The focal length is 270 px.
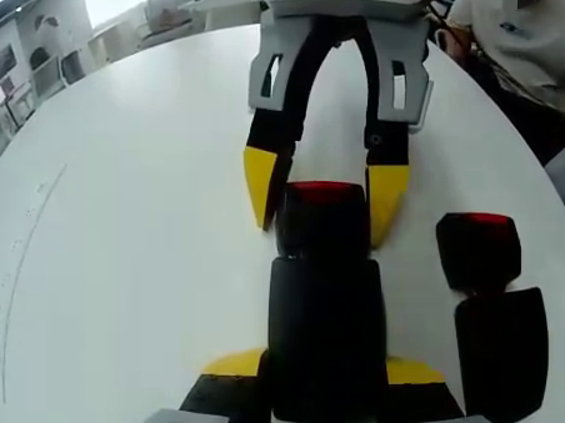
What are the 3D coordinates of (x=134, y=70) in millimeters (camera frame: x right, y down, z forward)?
(-305, -286, 420)

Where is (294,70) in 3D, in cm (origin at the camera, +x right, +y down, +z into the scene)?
(0.5, -8.2, 13.9)

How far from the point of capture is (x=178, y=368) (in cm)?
11.7

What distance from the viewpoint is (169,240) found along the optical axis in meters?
0.167

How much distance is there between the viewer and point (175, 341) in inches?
4.99

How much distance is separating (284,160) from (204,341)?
0.111 m

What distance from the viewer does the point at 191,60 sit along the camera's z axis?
1.265 feet

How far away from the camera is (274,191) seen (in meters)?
0.159

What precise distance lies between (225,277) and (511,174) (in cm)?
26.4

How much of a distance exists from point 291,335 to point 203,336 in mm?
60

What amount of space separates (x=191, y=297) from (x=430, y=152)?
0.214 m

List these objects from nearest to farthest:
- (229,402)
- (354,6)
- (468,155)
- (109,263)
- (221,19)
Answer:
(229,402) < (354,6) < (109,263) < (468,155) < (221,19)

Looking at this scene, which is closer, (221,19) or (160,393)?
(160,393)

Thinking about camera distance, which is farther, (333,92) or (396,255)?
(333,92)

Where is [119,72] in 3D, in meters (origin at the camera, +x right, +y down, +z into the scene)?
(-0.363, -0.304, 0.441)

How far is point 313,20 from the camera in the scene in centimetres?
12.1

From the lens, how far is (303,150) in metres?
0.208

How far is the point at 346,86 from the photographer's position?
0.900ft

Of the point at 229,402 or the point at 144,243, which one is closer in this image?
the point at 229,402

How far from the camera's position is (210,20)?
5.476 ft

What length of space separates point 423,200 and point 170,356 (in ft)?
0.627

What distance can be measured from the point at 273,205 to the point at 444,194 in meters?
0.126

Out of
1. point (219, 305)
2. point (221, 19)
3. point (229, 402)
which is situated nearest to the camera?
point (229, 402)
